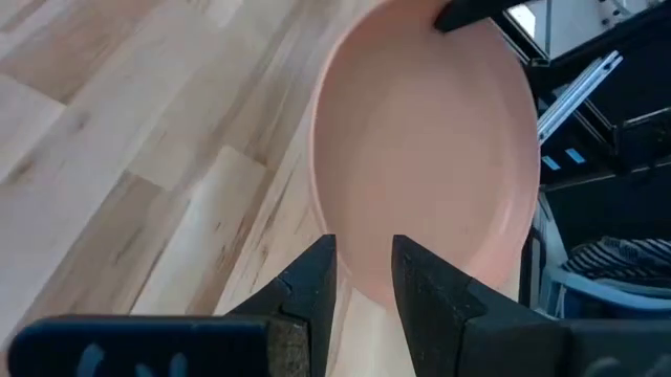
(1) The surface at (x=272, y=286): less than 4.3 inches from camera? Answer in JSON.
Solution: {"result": true}
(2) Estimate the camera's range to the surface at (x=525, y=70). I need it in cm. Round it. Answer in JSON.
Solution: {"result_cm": 54}
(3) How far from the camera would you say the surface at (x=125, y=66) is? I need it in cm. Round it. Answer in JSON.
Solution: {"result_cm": 22}
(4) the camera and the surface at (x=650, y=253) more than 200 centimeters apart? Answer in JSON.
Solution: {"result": false}
